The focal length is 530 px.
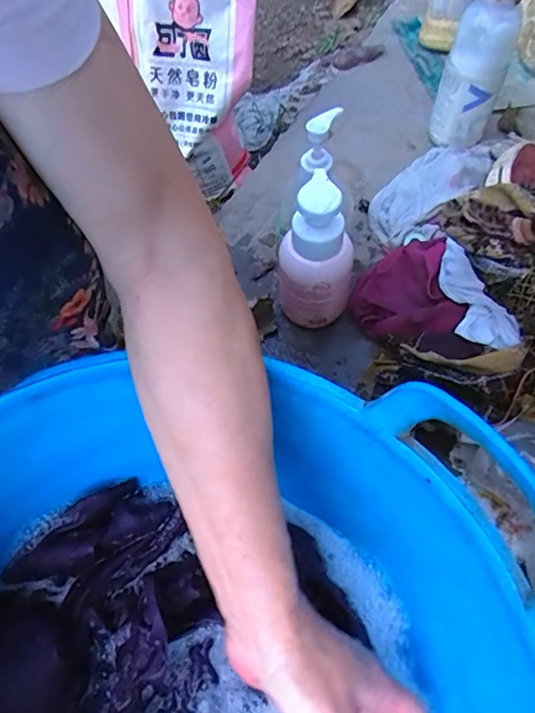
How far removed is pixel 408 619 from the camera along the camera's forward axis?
0.342 metres

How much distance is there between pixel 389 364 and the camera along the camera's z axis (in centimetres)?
46.3

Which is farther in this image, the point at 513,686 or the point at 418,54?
the point at 418,54

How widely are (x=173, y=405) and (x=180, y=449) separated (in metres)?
0.025

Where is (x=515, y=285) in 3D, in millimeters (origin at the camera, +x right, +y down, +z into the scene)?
(178, -51, 382)

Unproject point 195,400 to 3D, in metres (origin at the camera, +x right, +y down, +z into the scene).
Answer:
(-0.035, 0.022, 0.259)

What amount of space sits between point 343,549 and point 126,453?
169mm

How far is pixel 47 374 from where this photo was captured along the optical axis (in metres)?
0.312

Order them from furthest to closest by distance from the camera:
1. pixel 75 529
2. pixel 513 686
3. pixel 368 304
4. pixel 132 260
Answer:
1. pixel 368 304
2. pixel 75 529
3. pixel 513 686
4. pixel 132 260

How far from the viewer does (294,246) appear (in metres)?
0.459

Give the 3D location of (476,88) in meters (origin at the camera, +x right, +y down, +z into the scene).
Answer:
(0.229, -0.293, 0.577)

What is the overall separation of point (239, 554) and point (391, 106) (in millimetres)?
672

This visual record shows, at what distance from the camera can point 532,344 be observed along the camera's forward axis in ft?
1.310

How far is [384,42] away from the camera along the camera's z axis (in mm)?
817

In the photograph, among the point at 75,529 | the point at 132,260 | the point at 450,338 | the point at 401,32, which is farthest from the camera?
the point at 401,32

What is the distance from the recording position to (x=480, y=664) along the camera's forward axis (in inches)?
11.44

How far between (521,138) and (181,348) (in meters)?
0.557

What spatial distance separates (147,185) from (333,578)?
28.8cm

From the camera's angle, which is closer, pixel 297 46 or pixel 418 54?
pixel 418 54

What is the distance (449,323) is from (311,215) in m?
0.154

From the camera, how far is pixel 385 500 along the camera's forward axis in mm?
325

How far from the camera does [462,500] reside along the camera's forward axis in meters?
0.276

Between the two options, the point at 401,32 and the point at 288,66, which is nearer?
the point at 401,32
